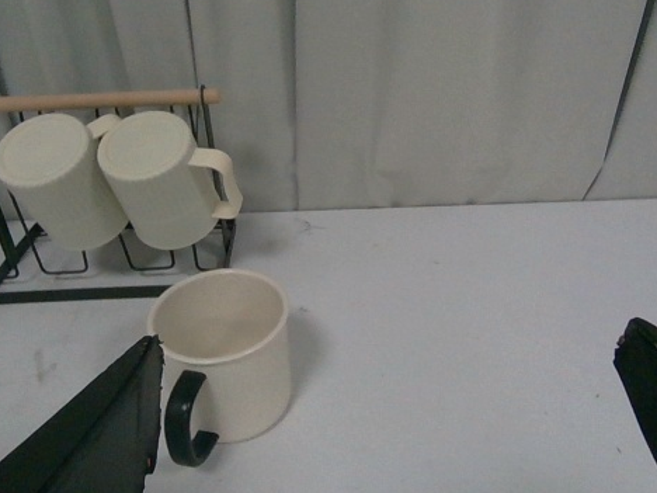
Left or right of the claw is the cup at (219, 322)? Tell me briefly. -> Left.
Is the cup at (219, 322) beyond where the jaws end up after a 10 cm advance along their pointing direction? Reply YES or NO. -> YES
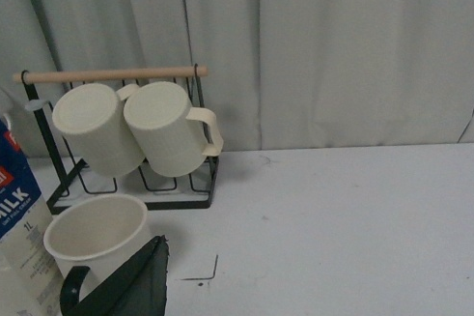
Left or right of the claw is the cup at (162, 118)? Tell me briefly. -> Left.
Is the cup at (162, 118) beyond where the jaws end up after a 20 cm advance along their pointing direction? Reply YES or NO. -> YES
